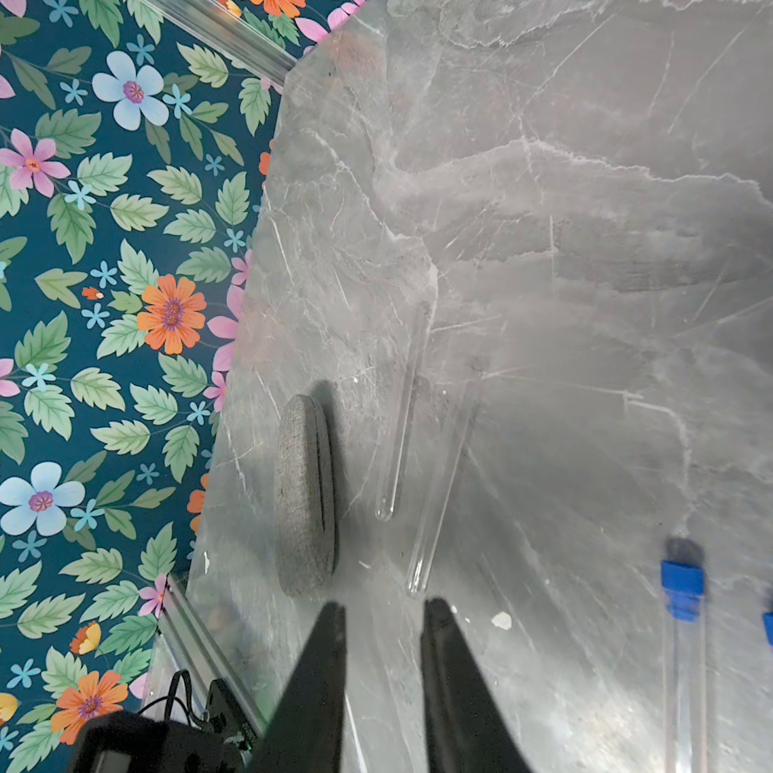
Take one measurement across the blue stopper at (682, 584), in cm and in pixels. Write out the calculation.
True size ≈ 2.2 cm
Opposite edges: (682, 564), (682, 620)
Apparent size = 620 − 564 = 56 px
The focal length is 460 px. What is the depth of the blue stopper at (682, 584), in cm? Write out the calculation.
Depth = focal length × true size / apparent size = 460 × 2.2 / 56 = 18.1 cm
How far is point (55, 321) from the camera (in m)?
0.587
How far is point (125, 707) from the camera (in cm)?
67.1
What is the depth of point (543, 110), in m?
0.306
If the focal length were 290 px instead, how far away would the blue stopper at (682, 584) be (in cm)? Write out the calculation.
Depth = focal length × true size / apparent size = 290 × 2.2 / 56 = 11.4 cm
